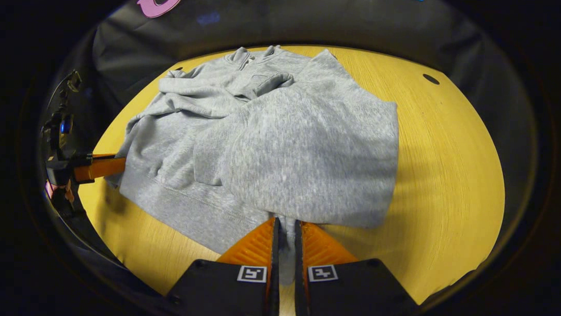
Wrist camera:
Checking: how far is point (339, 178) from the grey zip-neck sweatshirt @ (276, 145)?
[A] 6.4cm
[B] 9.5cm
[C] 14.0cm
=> [A] 6.4cm
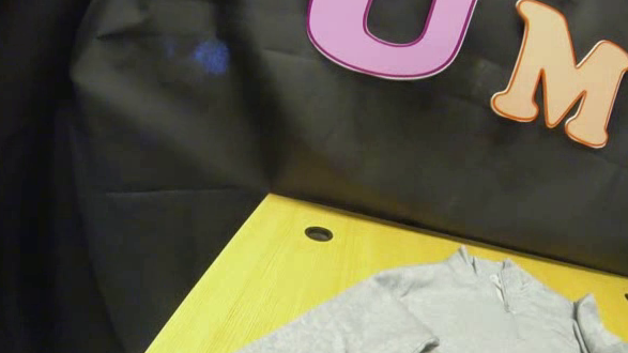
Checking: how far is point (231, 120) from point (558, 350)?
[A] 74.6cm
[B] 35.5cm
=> [A] 74.6cm
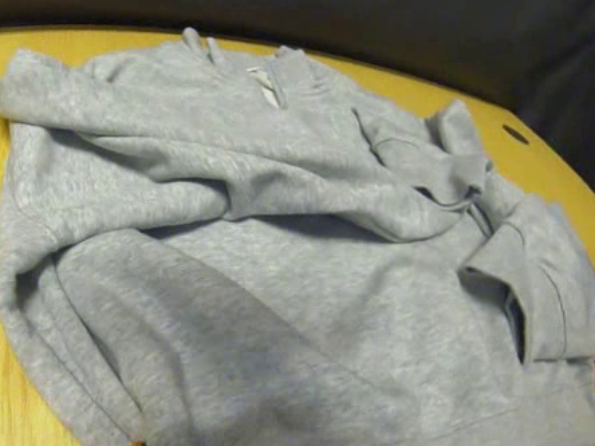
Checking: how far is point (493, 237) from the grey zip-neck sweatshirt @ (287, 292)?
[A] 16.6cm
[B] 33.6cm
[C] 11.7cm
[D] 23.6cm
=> [A] 16.6cm
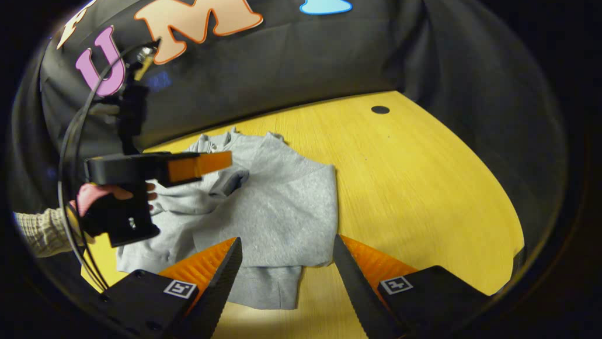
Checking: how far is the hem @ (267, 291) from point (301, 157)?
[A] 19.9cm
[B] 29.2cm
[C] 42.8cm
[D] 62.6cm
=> [B] 29.2cm
